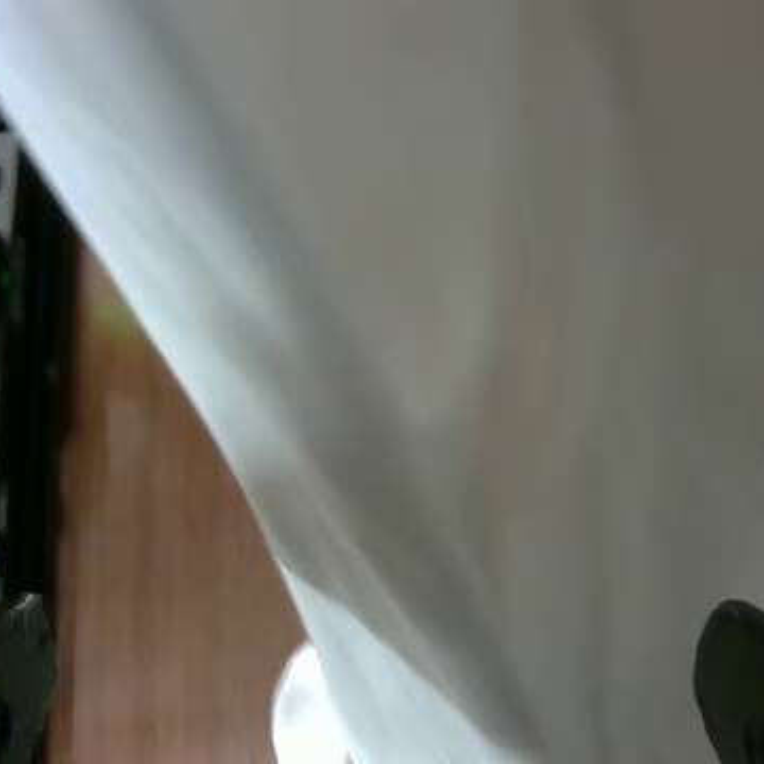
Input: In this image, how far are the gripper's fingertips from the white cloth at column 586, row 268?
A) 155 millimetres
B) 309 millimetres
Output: A
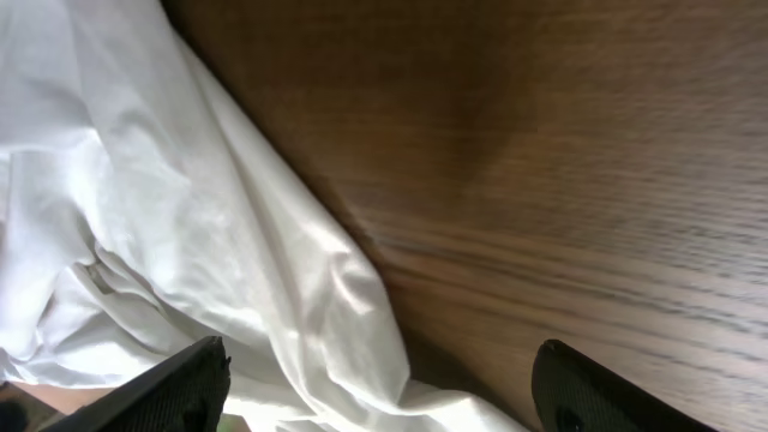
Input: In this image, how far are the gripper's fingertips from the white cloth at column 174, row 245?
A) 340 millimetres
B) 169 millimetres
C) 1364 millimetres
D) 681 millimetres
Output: B
